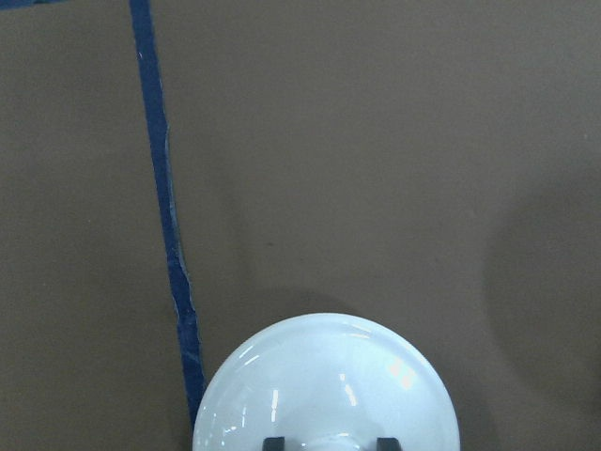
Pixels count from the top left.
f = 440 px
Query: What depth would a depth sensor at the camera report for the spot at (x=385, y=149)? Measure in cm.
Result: 20.2 cm
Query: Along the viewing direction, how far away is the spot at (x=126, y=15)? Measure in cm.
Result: 20.1 cm
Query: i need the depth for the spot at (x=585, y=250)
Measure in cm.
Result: 20.3 cm
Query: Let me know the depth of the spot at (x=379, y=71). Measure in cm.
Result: 20.3 cm
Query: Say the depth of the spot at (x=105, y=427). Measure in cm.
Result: 19.5 cm
